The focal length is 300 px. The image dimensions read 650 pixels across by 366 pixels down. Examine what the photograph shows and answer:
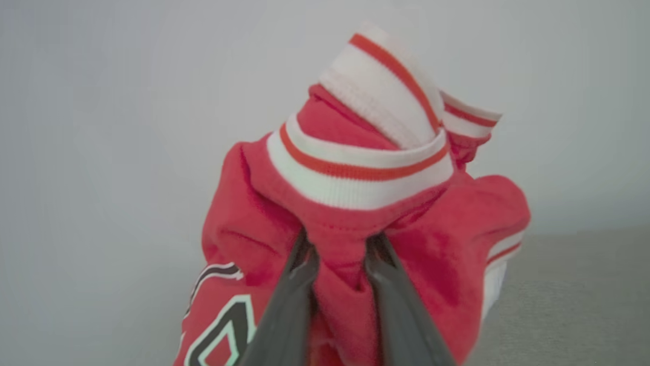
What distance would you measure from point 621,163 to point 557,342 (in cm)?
33.3

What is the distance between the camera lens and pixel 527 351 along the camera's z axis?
1.018 ft

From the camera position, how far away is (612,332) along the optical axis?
0.29 meters

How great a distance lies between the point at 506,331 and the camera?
333 mm

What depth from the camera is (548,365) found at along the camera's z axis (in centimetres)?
29.4

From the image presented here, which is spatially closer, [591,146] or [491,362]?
[491,362]

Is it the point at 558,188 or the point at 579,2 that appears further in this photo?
the point at 558,188

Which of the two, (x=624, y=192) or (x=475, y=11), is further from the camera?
(x=624, y=192)

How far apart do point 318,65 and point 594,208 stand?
1.789ft

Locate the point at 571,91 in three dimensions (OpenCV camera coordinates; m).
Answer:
(0.345, -0.128, 0.386)

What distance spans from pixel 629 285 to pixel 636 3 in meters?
0.34

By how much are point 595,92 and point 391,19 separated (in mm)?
306

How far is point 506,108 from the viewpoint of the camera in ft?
1.36

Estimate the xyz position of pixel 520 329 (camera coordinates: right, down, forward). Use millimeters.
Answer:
(228, 172, 329)

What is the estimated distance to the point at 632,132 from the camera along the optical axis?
405 mm

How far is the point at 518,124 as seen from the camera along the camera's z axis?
16.90 inches

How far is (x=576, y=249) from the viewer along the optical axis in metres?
0.39

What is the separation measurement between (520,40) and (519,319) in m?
0.35

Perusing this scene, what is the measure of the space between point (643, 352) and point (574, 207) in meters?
0.30

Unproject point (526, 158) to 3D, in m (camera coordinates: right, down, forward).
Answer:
(0.328, -0.040, 0.461)

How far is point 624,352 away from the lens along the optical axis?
0.28 meters
